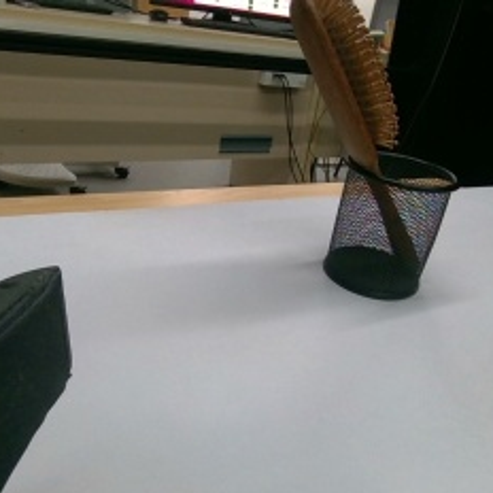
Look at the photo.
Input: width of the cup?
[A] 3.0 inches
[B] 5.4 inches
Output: [A] 3.0 inches
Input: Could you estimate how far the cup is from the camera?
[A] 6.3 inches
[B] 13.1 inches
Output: [B] 13.1 inches
